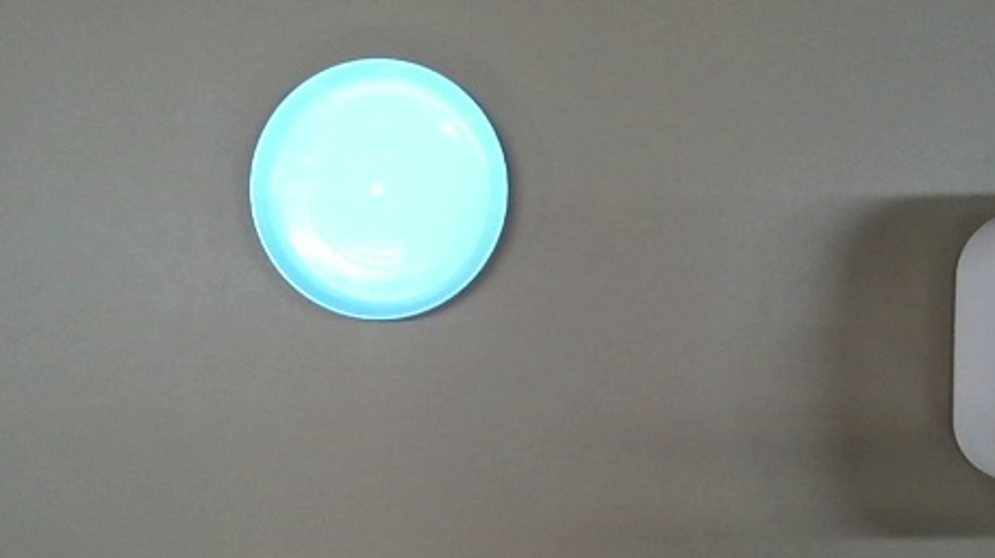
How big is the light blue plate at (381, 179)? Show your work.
Physical size ≈ 18.5 cm
Edge pixels: (379, 59), (379, 318)
Apparent size = 318 - 59 = 259 px
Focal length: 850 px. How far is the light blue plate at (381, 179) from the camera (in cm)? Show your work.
Distance = focal length × physical size / apparent size = 850 × 18.5 / 259 = 60.7 cm
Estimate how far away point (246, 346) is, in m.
0.629
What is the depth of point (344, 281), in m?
0.619
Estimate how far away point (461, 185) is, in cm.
61.6
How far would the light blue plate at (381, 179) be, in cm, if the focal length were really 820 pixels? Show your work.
Distance = focal length × physical size / apparent size = 820 × 18.5 / 259 = 58.6 cm
